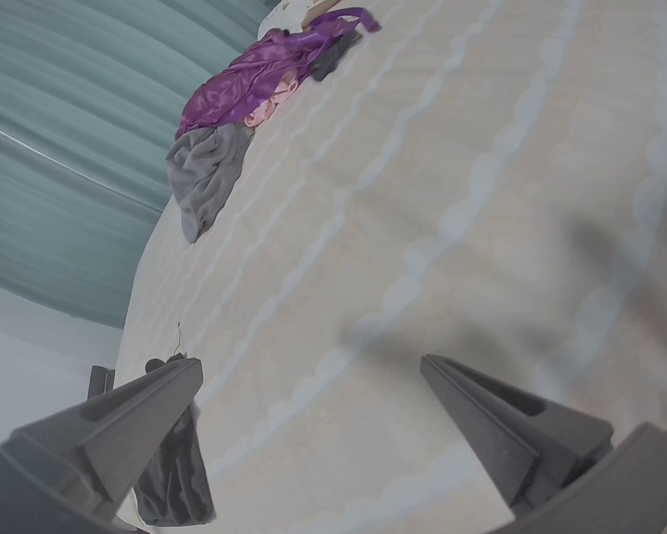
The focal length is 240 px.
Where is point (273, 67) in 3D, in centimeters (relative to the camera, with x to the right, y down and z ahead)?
(-9.4, -33.4, 31.9)

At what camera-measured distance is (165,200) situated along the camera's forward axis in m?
1.43

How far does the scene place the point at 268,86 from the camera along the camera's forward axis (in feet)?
1.14

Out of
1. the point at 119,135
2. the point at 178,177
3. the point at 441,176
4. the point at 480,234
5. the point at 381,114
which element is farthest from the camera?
the point at 119,135

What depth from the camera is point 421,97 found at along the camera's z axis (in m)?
0.15

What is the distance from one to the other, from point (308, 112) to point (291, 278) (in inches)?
8.61

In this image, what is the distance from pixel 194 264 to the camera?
376 millimetres

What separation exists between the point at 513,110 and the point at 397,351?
0.15 meters

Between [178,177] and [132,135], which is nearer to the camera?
[178,177]

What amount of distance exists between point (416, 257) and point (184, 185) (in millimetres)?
402

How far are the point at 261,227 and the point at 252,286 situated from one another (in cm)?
6.6

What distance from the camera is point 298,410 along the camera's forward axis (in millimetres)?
142

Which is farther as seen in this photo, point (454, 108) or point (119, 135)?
point (119, 135)

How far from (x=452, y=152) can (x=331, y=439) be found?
6.91 inches

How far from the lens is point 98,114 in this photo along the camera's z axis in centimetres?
84.5

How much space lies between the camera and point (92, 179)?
41.97 inches

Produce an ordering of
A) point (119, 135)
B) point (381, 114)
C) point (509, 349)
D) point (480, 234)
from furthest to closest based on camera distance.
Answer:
point (119, 135) > point (381, 114) > point (480, 234) > point (509, 349)

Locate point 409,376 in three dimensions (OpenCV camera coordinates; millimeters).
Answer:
(36, 51, 108)

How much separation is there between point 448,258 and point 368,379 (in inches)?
2.83

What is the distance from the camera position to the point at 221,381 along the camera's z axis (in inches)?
8.36

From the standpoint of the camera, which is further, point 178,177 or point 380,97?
point 178,177

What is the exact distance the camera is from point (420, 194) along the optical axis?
0.13 meters

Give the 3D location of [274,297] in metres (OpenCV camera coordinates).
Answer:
(-0.048, 0.026, 0.196)
